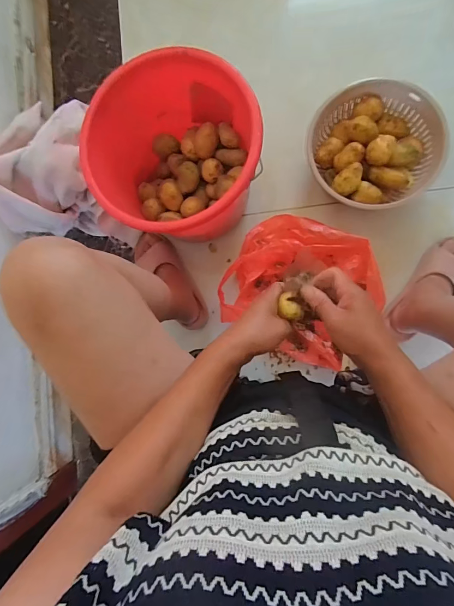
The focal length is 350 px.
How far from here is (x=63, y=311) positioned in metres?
0.318

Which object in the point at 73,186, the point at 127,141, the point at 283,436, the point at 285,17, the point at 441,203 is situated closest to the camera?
the point at 283,436

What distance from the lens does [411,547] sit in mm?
210

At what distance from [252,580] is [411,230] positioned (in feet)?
2.389

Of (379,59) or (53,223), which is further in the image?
(379,59)

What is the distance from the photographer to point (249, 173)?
534 millimetres

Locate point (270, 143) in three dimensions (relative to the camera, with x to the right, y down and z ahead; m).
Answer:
(0.124, -0.448, 0.978)

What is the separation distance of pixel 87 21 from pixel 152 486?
41.56 inches

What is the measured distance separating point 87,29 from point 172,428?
0.970 m

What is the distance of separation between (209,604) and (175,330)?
586 mm

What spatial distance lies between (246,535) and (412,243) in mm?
697

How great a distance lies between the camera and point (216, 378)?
0.386 metres

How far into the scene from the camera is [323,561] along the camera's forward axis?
204 mm

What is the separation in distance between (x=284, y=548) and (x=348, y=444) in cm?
13.2

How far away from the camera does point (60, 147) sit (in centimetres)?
66.3

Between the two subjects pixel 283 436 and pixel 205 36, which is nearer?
pixel 283 436

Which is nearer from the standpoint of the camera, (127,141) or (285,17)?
(127,141)

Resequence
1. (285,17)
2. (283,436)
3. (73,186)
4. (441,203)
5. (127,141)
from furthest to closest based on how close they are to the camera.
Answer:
(285,17), (441,203), (73,186), (127,141), (283,436)

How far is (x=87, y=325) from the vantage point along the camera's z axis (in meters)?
0.330

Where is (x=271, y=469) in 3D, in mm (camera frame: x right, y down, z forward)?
(38, 141, 296)

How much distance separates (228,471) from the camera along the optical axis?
29.7 cm

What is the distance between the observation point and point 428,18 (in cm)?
76.2

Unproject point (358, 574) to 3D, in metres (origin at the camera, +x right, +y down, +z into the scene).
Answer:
(0.074, 0.152, 0.194)
